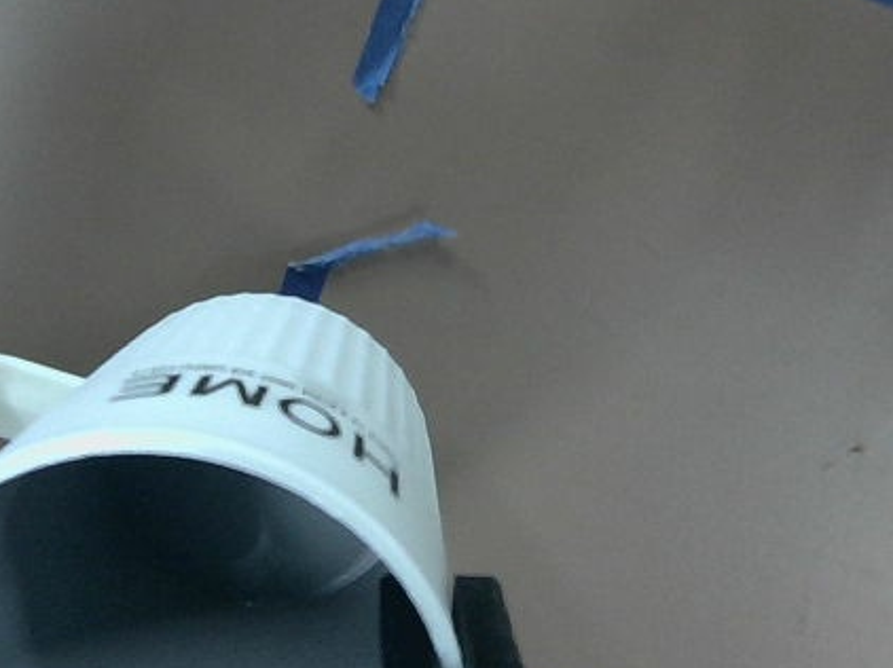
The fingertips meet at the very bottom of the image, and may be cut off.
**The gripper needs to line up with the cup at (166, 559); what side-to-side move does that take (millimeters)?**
Probably 58 millimeters to the left.

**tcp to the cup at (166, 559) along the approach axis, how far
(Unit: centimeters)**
6.6 centimeters or so.

